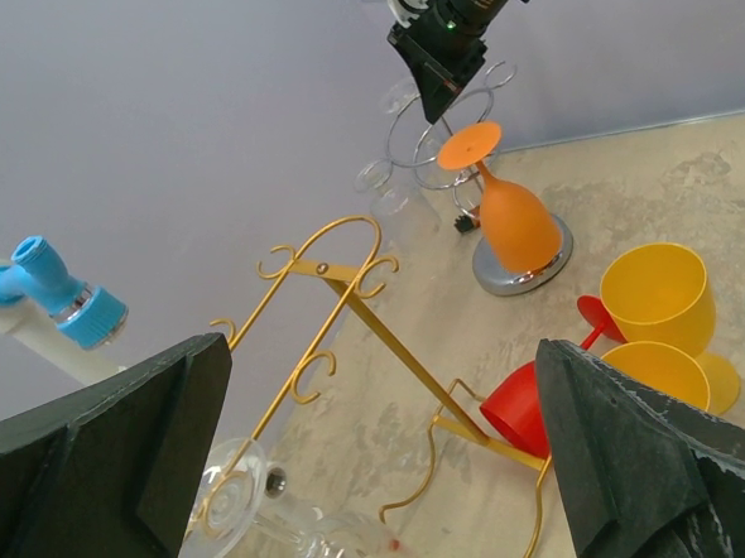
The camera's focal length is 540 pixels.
The remaining forward travel before the fingers are even with the gold rack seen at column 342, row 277 is 6 inches.
Relative to the end effector, the gold rack falls on the left.
